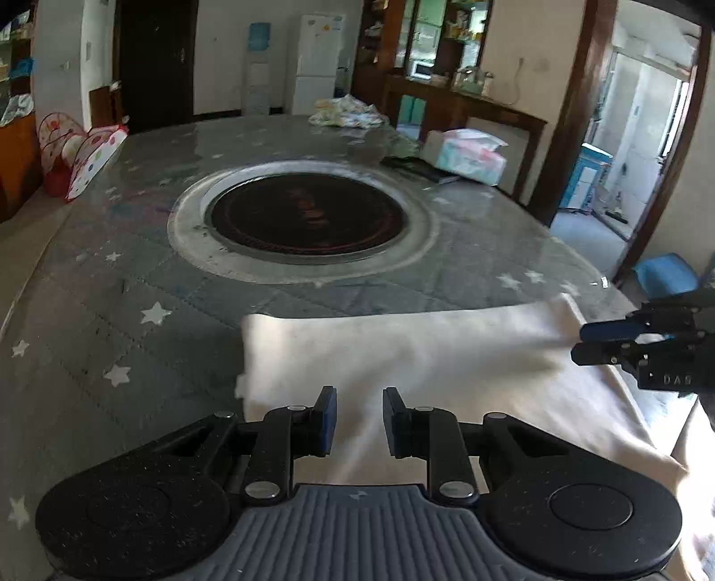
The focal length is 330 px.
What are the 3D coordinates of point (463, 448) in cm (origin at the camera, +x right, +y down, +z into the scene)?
(2.6, 3.4, 7.8)

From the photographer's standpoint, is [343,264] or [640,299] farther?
[640,299]

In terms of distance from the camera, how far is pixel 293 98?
316.5cm

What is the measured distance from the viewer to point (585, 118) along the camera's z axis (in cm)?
150.4

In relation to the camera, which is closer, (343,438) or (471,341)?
(343,438)

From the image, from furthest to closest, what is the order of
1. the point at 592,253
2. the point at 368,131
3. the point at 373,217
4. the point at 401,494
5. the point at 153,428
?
the point at 592,253, the point at 368,131, the point at 373,217, the point at 153,428, the point at 401,494

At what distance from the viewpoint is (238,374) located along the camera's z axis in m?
0.193

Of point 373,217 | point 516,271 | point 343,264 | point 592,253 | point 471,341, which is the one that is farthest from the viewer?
point 592,253

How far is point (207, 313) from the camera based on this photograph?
0.227 metres

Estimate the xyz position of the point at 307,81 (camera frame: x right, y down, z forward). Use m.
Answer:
(-0.601, -2.644, 3.079)

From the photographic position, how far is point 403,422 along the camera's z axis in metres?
0.107

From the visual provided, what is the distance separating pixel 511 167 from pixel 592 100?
2.668 ft

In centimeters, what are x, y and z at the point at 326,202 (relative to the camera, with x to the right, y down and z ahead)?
(-4.1, -13.7, 39.1)

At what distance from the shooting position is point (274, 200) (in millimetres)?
379

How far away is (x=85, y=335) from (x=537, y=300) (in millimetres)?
401

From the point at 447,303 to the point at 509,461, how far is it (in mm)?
213

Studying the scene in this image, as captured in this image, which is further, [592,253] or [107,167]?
[592,253]

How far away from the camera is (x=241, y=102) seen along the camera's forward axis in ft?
10.797

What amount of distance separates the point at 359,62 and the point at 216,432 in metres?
4.654

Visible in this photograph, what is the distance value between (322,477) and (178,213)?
1.081ft

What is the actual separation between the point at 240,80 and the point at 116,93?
152.2cm

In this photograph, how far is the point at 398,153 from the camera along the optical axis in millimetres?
585

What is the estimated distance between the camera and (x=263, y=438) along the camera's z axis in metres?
0.081
